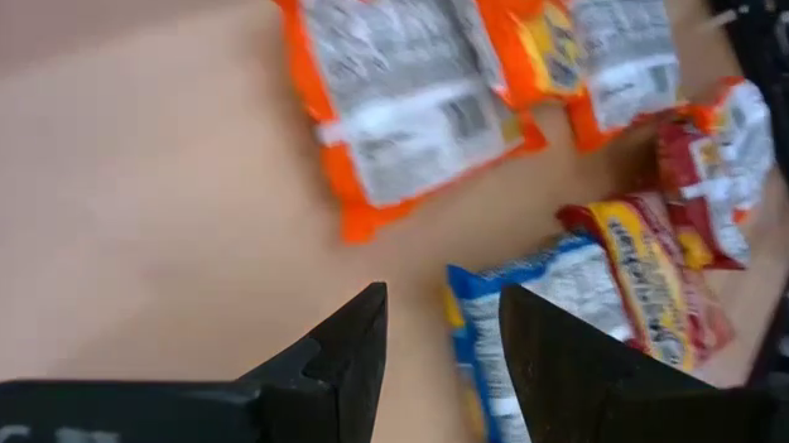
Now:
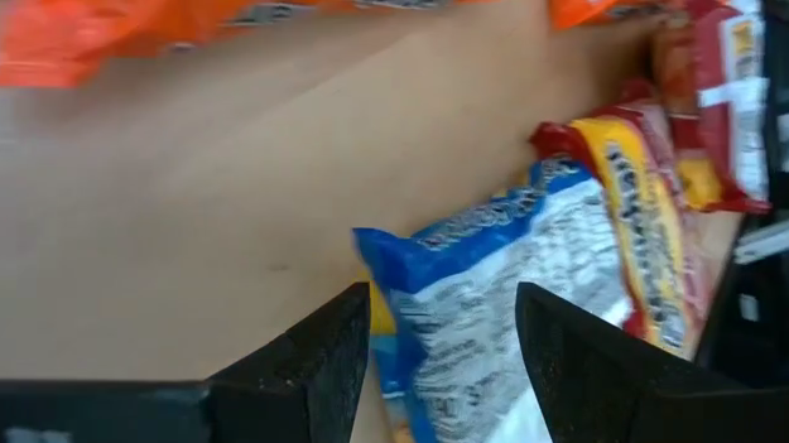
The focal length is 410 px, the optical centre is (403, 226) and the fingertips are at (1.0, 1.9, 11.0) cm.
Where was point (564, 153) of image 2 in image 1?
[579, 224]
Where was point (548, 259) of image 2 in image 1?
[561, 292]
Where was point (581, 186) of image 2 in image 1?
[586, 247]
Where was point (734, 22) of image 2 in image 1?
[699, 142]
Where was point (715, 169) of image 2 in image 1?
[704, 240]
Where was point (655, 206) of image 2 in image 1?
[653, 261]
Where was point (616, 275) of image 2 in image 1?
[617, 308]
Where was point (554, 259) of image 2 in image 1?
[566, 292]
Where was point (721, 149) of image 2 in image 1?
[704, 226]
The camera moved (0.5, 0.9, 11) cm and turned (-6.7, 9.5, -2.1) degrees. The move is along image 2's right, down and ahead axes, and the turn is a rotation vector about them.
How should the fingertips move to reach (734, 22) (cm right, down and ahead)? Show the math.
Same point in image 1: (699, 142)
Lens distortion: small
With the camera's turn undone = (699, 142) rotated by (6.7, -9.5, 2.1) degrees = (616, 111)
Parallax in x = 616 - 734 = -118 px
Pixels from centre = 616 - 403 = 213 px
Depth = (focal length × move right - pixels from centre × move ahead) / parallax = (410 × 0.5 - 213 × 11) / (-118) = (205 - 2343) / (-118) = -2138 / (-118) = 18.1 cm
Right of the camera ≈ 14.8 cm
Down from the camera ≈ -9.2 cm
From the fingertips = (right, down, depth) - fingertips = (14.8, -9.2, 18.1) - (1.0, 1.9, 11.0) = (13.8, -11.1, 7.1) cm
Is that point where the fingertips would close? no
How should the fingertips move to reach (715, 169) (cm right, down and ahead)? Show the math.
Same point in image 1: (704, 240)
Lens distortion: small
With the camera's turn undone = (704, 240) rotated by (6.7, -9.5, 2.1) degrees = (610, 202)
Parallax in x = 610 - 715 = -105 px
Pixels from centre = 610 - 403 = 207 px
Depth = (focal length × move right - pixels from centre × move ahead) / parallax = (410 × 0.5 - 207 × 11) / (-105) = (205 - 2277) / (-105) = -2072 / (-105) = 19.7 cm
Right of the camera = (x - centre x) × depth / focal length = (715 - 403) × 19.7 / 410 = 15.0 cm
Down from the camera = (y - centre y) × depth / focal length = (169 - 226) × 19.7 / 410 = -2.7 cm
From the fingertips = (right, down, depth) - fingertips = (15.0, -2.7, 19.7) - (1.0, 1.9, 11.0) = (14.0, -4.6, 8.7) cm
Is that point where the fingertips would close? no
